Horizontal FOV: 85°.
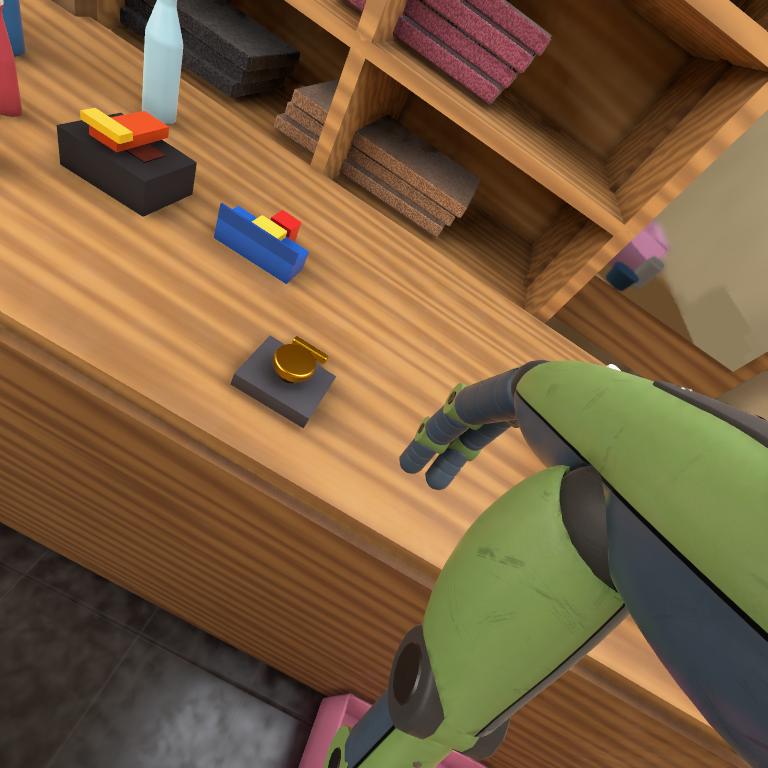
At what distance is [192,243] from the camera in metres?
0.660

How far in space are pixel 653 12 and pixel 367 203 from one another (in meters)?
0.754

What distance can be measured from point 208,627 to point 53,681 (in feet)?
1.025

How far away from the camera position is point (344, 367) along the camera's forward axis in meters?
0.650

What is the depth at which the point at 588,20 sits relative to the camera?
3.634ft

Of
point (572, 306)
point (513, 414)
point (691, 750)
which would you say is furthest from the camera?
point (572, 306)

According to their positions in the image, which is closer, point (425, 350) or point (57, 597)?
point (425, 350)

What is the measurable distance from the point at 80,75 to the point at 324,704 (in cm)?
149.7

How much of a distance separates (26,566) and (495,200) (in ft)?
5.606

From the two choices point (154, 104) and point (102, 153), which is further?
point (154, 104)

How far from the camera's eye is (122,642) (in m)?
0.987

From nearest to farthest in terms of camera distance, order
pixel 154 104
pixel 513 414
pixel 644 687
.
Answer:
pixel 513 414 → pixel 644 687 → pixel 154 104

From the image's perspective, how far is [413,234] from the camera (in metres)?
1.124

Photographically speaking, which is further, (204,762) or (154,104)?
(204,762)

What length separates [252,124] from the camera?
3.542 feet

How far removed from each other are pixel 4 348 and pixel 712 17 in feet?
3.653

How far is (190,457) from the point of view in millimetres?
506

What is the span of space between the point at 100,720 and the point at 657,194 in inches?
62.94

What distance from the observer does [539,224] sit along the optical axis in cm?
145.8

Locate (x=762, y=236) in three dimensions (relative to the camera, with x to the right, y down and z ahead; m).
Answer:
(0.904, -0.352, 0.992)

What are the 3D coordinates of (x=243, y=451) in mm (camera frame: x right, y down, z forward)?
(-167, 80, 492)

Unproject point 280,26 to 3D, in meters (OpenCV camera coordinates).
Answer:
(-0.331, -1.144, 1.328)

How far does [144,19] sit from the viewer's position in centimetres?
105.1
